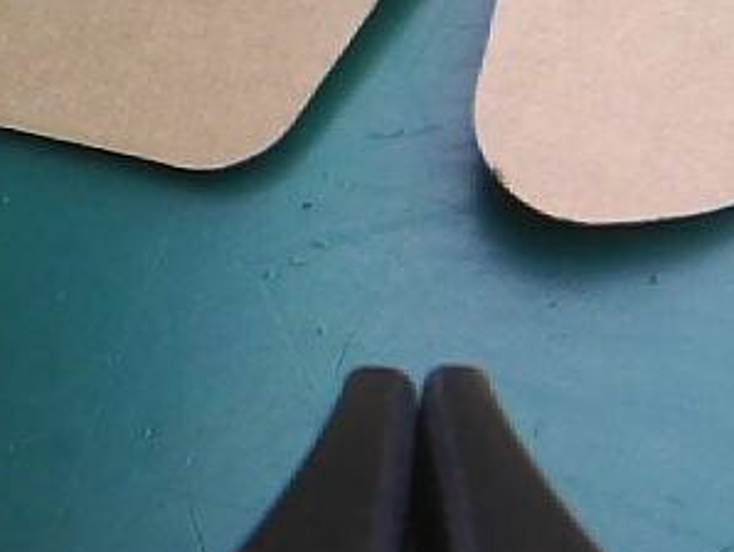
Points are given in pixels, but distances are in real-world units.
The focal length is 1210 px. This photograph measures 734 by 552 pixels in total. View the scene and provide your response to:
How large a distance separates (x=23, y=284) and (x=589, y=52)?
0.118 m

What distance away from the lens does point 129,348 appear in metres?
0.231

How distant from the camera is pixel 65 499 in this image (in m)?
0.225

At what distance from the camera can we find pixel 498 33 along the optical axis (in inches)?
9.37

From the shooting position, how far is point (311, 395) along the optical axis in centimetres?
22.6

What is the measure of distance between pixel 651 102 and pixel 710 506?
75mm

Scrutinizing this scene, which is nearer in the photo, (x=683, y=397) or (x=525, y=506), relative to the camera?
(x=525, y=506)

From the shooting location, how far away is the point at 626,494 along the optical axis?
21.6 centimetres

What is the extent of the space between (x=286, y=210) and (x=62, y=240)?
4.4 cm

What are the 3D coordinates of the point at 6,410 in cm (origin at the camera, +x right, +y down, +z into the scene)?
(-6.6, 2.4, 22.9)

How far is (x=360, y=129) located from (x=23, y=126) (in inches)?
2.63

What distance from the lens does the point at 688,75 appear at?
0.235 m

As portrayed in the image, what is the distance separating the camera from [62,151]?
0.795 ft

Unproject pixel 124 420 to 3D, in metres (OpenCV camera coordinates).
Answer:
(-0.044, 0.026, 0.228)

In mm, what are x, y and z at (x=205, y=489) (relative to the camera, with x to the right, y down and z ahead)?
(-29, 37, 223)

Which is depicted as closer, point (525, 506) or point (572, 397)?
point (525, 506)

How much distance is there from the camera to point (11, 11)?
249 mm

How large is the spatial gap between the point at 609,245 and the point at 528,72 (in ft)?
0.123

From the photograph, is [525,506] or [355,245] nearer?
[525,506]

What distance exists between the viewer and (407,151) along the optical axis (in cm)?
23.7

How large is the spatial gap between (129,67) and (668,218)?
11.0 cm
